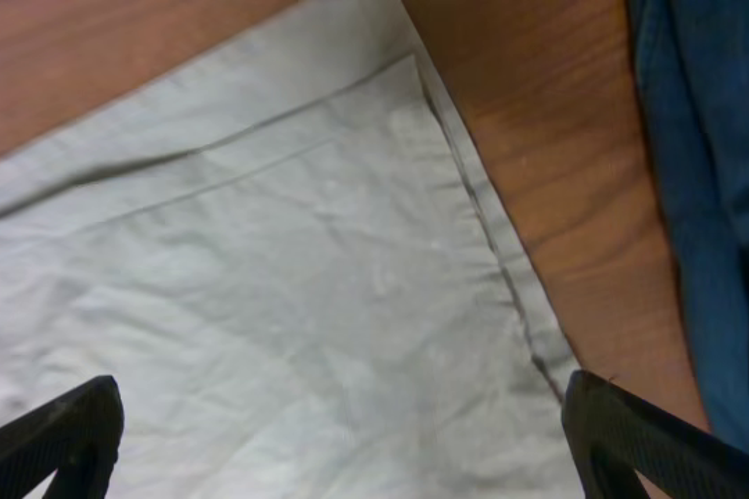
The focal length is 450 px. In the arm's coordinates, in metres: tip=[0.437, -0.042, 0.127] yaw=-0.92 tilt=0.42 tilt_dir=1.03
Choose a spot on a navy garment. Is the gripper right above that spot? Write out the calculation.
Navy garment: at (710, 42)
Where the gripper would land: (384, 307)
Gap right in the picture ≈ 0.129 m
Gap up in the picture ≈ 0.114 m
Picture right, in the arm's axes = (cos(yaw), sin(yaw)) = (cos(-0.92), sin(-0.92)) = (0.606, -0.796)
Picture up, in the arm's axes = (-sin(yaw), cos(yaw)) = (0.796, 0.606)
Move = gap right × picture right + gap up × picture up = 0.129 × (0.606, -0.796) + 0.114 × (0.796, 0.606) = (0.169, -0.034) m
New position = tip + move = (0.437, -0.042) + (0.169, -0.034) = (0.606, -0.076) m
Distance to move = √(0.169² + (-0.034)²) = 0.172 m
Lined up (within 0.02 m)? 0.172 ≥ 0.02, so no
